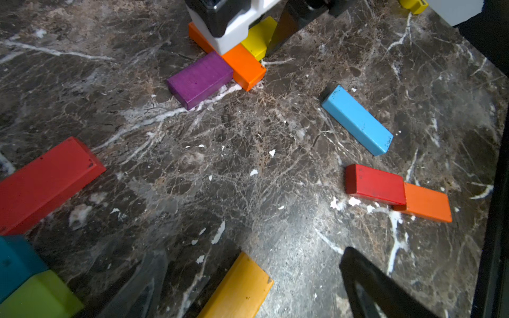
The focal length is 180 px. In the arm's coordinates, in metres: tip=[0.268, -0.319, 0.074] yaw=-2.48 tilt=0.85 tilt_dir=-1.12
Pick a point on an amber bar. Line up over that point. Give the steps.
Amber bar: pixel (236, 286)
Where the gripper would land: (233, 244)
Gap right in the picture ~ 0.001 m
Gap up in the picture ~ -0.025 m
Picture right, in the arm's axes = (cos(yaw), sin(yaw)) = (cos(-2.48), sin(-2.48)) = (-0.789, -0.614)
Picture up, in the arm's axes = (-sin(yaw), cos(yaw)) = (0.614, -0.789)
Move = gap right * picture right + gap up * picture up = 0.001 * (-0.789, -0.614) + (-0.025) * (0.614, -0.789) = (-0.016, 0.019) m
Goal = tip + move = (0.268, -0.319) + (-0.016, 0.019) = (0.252, -0.300) m
Length of the move = sqrt((-0.016)**2 + 0.019**2) = 0.025 m
Lined up to begin with (within 0.02 m)? 0.025 >= 0.02, so no
